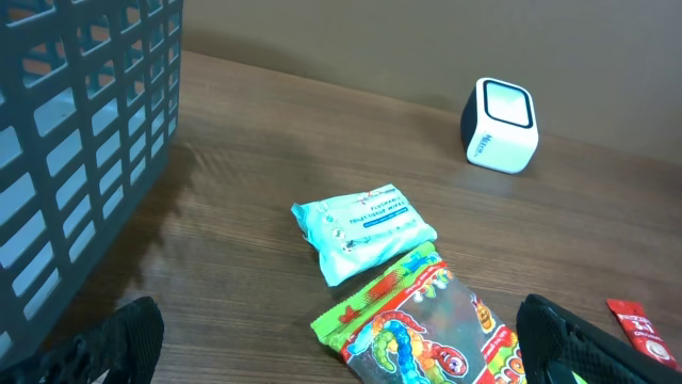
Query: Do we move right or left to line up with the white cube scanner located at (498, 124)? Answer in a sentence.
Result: Relative to the end effector, the white cube scanner located at (498, 124) falls on the right.
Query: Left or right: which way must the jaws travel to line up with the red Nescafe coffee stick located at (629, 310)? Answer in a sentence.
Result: The lateral correction needed for the red Nescafe coffee stick located at (629, 310) is to the right.
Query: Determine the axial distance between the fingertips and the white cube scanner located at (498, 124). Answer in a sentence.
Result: In the gripper's forward direction, the gap from the tips to the white cube scanner located at (498, 124) measures 38.5 centimeters.
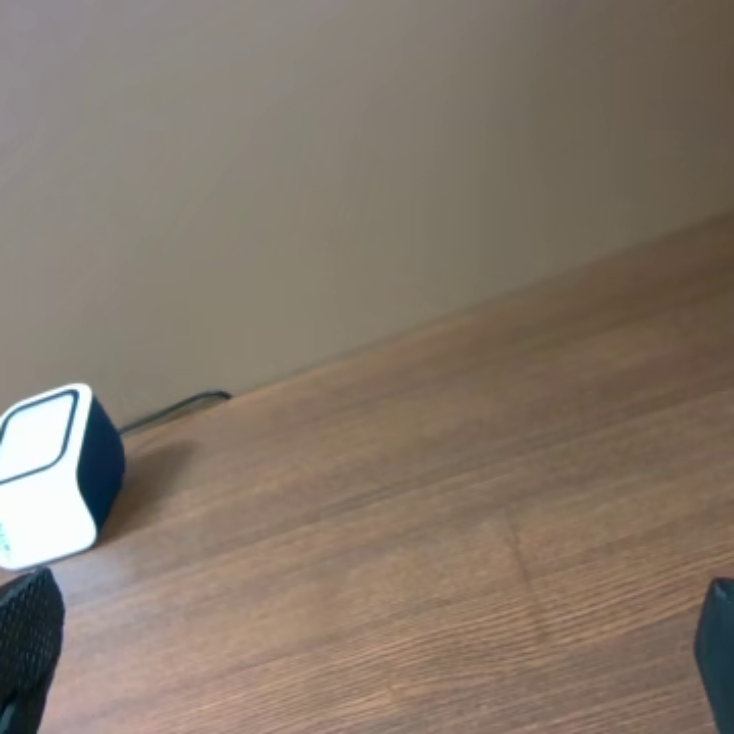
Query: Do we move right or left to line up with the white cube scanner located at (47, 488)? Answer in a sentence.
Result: Relative to the end effector, the white cube scanner located at (47, 488) falls on the left.
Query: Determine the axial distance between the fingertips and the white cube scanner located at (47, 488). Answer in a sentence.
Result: In the gripper's forward direction, the gap from the tips to the white cube scanner located at (47, 488) measures 31.5 centimeters.
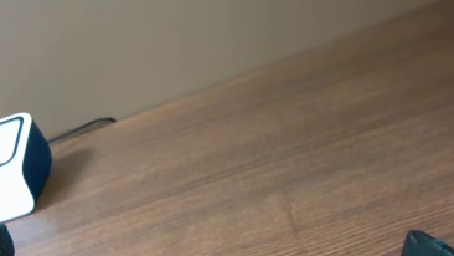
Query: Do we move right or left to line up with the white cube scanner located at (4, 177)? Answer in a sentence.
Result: Relative to the end effector, the white cube scanner located at (4, 177) falls on the left.
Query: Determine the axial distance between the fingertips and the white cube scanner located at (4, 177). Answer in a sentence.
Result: In the gripper's forward direction, the gap from the tips to the white cube scanner located at (4, 177) measures 31.5 centimeters.
